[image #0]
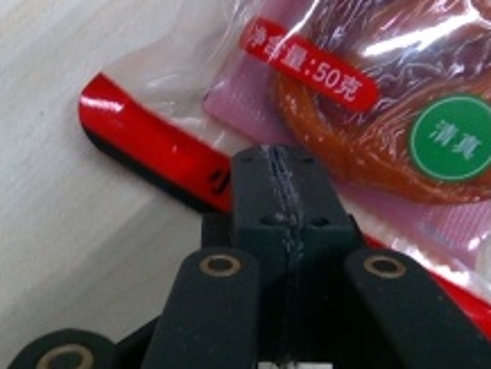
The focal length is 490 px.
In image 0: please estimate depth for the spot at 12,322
106mm.
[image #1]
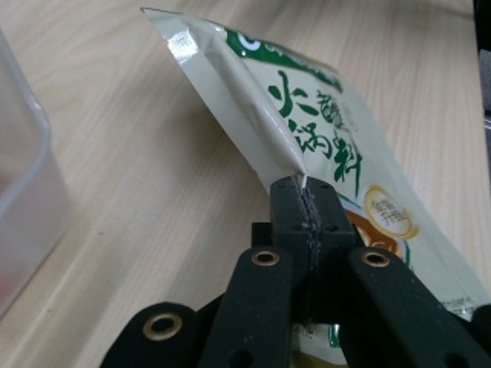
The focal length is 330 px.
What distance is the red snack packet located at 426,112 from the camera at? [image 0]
113mm.
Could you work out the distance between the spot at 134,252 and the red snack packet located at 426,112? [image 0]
74mm.
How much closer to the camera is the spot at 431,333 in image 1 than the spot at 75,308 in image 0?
59mm.
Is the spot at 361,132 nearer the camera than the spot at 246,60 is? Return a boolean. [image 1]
False
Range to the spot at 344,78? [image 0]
104mm.
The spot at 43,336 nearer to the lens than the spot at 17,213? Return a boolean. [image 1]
False
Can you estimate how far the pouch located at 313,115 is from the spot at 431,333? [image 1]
109mm.
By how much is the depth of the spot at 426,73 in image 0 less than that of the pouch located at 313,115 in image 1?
31mm.
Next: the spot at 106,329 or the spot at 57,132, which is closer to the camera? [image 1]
The spot at 106,329.
